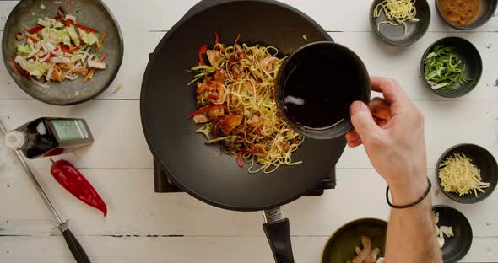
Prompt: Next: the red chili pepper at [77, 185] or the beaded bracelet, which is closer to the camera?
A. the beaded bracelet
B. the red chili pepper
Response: A.

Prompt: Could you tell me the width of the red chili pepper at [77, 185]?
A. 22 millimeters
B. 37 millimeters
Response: B.

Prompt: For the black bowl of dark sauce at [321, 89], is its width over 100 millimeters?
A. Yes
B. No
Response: A.

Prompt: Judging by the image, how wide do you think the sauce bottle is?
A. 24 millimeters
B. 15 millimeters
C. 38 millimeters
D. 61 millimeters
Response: D.

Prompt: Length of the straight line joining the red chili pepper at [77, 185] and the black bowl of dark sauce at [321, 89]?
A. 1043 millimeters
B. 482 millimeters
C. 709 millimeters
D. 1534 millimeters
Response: B.

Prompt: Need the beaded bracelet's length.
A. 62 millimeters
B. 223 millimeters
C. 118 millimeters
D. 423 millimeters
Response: A.

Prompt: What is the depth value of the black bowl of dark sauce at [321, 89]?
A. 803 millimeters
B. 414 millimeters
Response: A.

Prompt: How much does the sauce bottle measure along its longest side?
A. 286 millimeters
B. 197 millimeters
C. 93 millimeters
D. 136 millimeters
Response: D.

